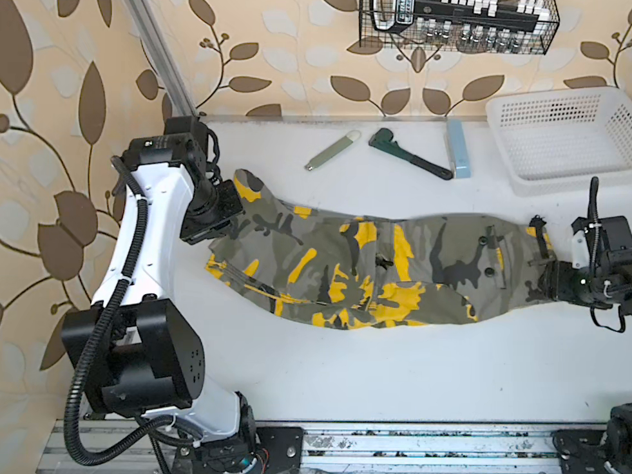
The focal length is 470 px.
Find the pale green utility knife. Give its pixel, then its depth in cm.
(341, 144), 117.0 cm
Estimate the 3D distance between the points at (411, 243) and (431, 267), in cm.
6.4
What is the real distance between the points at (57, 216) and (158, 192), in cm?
39.6
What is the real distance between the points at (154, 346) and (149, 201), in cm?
15.9
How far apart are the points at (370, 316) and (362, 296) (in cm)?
4.2
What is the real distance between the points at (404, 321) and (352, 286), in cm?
12.1
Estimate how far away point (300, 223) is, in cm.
98.1
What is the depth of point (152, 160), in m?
0.558
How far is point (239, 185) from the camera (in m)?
0.885
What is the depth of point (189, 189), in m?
0.570
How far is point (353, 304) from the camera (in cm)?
86.7
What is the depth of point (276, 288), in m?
0.868
